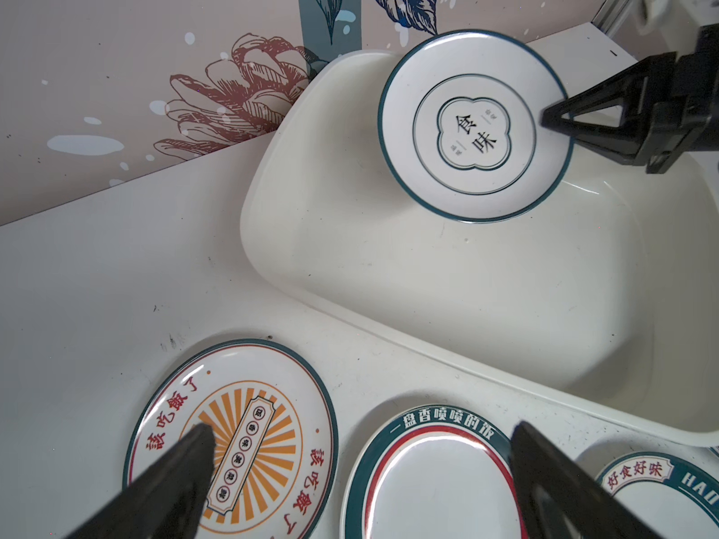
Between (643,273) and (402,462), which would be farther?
(643,273)

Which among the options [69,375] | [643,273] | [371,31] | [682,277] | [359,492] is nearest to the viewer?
[359,492]

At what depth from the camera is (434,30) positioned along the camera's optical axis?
0.464 meters

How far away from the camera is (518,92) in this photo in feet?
0.967

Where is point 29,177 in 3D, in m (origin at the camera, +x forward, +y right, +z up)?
(0.344, -0.374, 0.098)

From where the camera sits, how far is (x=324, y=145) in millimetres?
392

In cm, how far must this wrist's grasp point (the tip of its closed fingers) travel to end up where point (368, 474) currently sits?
21.5

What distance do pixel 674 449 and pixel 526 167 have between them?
307 mm

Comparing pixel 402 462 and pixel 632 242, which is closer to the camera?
pixel 402 462

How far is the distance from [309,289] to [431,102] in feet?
0.718

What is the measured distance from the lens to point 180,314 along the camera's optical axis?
328mm

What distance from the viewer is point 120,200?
14.82 inches

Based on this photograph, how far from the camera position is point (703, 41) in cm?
20.1

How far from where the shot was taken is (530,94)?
0.294 m

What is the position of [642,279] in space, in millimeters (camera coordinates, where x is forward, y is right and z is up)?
(361, 339, -11)

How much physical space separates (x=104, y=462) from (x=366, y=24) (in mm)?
543

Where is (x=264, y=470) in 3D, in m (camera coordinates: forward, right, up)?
(0.278, -0.086, -0.169)

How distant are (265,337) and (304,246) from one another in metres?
0.105

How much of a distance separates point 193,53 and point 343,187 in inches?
8.44

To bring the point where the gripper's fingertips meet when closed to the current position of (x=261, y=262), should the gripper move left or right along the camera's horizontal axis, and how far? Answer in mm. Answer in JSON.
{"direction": "left", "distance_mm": 84}

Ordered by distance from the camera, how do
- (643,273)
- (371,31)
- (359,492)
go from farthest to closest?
(371,31) > (643,273) > (359,492)

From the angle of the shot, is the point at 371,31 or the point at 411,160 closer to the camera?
the point at 411,160

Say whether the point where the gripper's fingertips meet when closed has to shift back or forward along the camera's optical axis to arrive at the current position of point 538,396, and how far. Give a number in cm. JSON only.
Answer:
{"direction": "forward", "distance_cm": 13.8}

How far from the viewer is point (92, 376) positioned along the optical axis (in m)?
0.300

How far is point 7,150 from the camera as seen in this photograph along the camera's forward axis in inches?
12.43

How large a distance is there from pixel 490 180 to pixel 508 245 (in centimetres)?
12.3

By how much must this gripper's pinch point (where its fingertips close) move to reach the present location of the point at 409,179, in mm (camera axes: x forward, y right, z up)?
(187, 47, 128)
